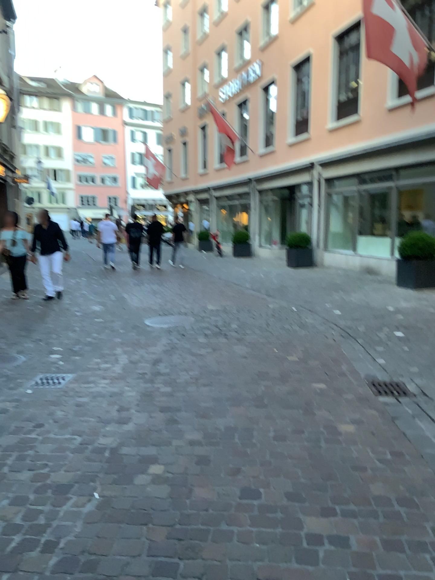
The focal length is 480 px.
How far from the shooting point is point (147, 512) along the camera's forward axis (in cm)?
221

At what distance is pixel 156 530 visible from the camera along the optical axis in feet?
6.77

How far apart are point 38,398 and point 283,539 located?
2416 millimetres

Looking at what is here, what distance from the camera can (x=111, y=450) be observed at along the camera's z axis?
9.23ft

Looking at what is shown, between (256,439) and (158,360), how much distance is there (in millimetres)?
1841

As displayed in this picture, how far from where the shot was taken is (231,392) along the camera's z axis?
151 inches

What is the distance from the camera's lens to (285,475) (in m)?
2.55

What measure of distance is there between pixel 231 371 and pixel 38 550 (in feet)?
8.26

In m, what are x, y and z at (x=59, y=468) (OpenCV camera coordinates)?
(-0.86, 1.01, 2.62)

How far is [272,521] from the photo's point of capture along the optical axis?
2.13 meters

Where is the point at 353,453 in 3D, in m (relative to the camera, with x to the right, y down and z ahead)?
(0.80, 0.99, 2.82)

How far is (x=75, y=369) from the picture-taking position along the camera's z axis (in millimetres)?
4488

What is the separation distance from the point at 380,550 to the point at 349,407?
1.68 m

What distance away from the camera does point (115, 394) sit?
3777mm

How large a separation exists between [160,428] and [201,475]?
0.66 metres

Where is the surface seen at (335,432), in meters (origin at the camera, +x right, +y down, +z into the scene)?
(0.76, 0.96, 3.10)

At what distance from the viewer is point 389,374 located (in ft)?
14.1
